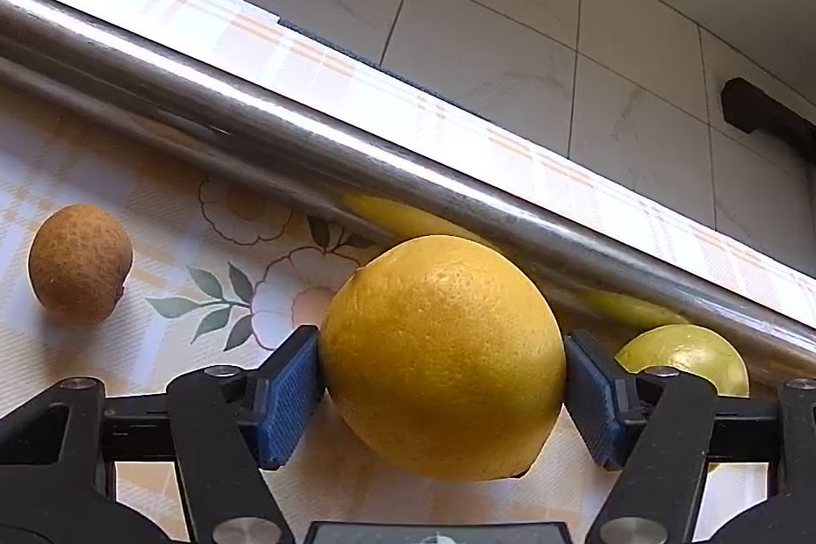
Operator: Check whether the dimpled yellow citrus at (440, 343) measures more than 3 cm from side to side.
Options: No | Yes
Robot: Yes
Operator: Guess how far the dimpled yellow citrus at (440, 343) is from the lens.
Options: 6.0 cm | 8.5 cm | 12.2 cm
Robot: 12.2 cm
